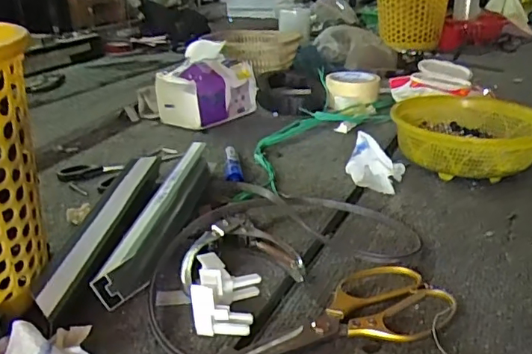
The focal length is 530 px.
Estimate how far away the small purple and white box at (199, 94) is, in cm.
83.4
